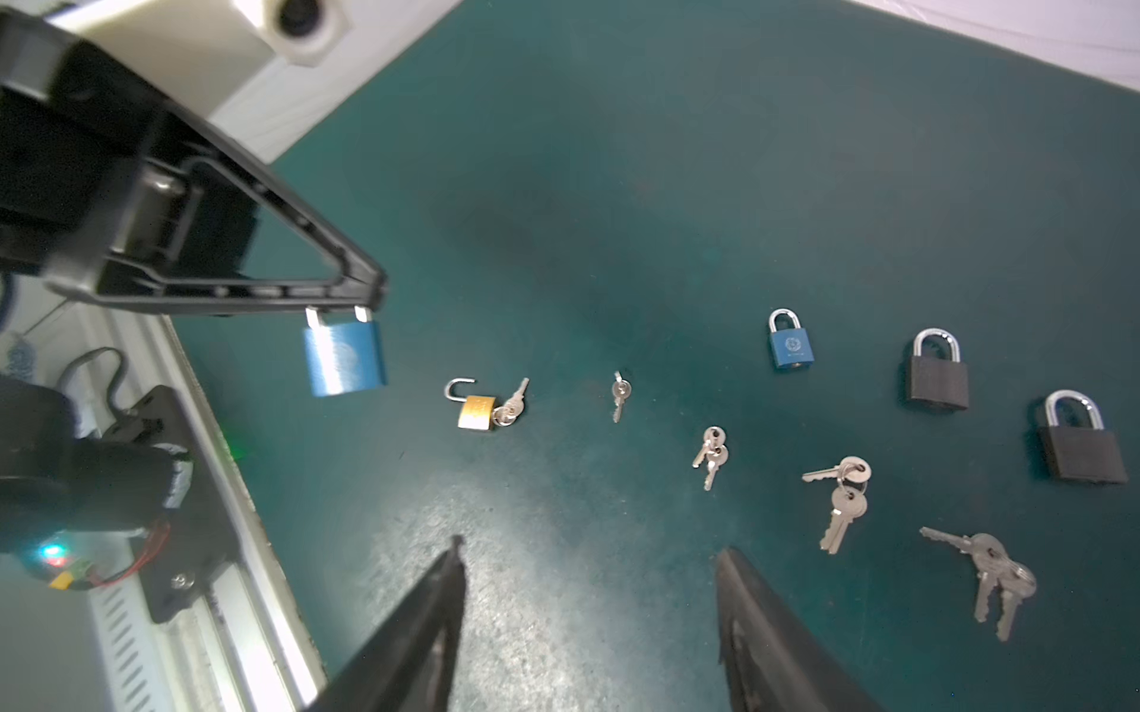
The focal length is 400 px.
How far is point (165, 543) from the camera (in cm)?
32.2
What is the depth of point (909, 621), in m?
0.227
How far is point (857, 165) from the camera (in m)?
0.343
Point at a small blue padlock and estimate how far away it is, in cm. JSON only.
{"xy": [342, 347], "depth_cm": 14.8}
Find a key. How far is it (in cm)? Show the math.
Pixel: (849, 502)
Edges: (822, 549), (856, 490)
Size in the image = sqrt((856 - 822)^2 + (549 - 490)^2) = 68 px
True size: about 4.1 cm
Depth = focal length * true size / size in the image = 400 * 4.1 / 68 = 24.1 cm
